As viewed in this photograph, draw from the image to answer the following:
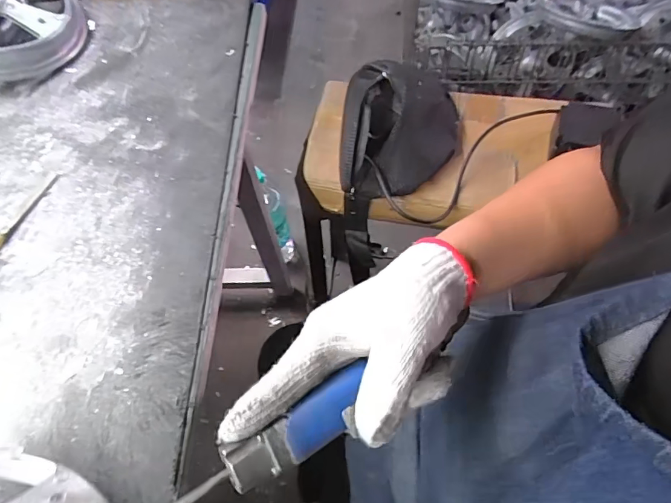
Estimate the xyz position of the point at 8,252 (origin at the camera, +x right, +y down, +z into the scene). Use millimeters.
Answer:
(-312, 1, 441)

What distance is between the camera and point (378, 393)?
0.843 ft

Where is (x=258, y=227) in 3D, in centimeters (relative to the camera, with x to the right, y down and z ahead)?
(-17.4, -5.5, 104.1)

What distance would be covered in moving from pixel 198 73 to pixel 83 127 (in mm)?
145

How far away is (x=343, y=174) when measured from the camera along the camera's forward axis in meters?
0.595

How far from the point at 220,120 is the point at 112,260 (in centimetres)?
19.3

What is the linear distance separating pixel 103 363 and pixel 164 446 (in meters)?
0.091

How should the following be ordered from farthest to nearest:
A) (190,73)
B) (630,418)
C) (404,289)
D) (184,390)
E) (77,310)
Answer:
(190,73) → (77,310) → (184,390) → (404,289) → (630,418)

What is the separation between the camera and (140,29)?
60.4cm

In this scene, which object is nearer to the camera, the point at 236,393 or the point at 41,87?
the point at 41,87

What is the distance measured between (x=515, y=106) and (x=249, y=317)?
792 mm

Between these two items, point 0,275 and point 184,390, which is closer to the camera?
point 184,390

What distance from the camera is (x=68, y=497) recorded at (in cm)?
28.8

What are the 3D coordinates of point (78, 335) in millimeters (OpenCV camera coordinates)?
(-219, 72, 394)

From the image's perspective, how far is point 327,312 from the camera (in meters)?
0.308

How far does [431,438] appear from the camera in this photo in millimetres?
383

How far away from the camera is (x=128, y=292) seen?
0.413 m

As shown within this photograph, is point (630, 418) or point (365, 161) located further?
point (365, 161)

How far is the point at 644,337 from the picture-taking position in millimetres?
258

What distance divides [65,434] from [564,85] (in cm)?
116.7

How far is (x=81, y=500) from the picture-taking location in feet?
0.946

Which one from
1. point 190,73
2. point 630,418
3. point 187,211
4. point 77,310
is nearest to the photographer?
point 630,418

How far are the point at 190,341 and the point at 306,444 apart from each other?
165 millimetres
